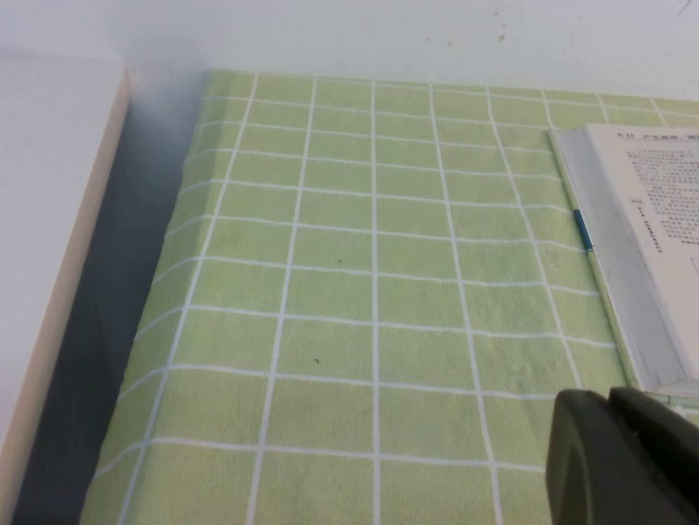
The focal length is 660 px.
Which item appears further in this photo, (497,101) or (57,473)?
(57,473)

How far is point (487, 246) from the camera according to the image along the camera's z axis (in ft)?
1.34

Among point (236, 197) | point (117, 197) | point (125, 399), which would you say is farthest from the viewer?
point (117, 197)

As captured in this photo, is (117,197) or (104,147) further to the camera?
(117,197)

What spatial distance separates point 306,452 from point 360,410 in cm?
3.4

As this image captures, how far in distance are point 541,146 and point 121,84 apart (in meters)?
0.33

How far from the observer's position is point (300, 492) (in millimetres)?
267

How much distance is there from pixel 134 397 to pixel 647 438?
250 millimetres

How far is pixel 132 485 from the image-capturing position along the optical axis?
26.2 cm

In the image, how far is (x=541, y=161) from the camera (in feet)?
1.62

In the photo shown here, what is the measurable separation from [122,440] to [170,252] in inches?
5.07

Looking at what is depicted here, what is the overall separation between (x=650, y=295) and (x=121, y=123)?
0.39 meters

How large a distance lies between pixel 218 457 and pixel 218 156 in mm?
239

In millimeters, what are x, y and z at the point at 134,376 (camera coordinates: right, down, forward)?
(-99, 47, 311)

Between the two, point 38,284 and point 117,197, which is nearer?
point 38,284

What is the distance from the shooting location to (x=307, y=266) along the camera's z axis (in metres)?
0.37

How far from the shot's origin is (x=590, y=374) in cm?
33.7

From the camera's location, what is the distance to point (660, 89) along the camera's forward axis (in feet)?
1.91

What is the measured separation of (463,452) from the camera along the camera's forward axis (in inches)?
11.49

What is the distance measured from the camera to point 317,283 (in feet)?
1.19

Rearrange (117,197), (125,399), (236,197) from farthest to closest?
(117,197)
(236,197)
(125,399)

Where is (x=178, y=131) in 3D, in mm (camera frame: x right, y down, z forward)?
(-151, -130, 596)

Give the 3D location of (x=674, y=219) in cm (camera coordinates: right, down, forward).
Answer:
(20.6, -3.7, 42.2)
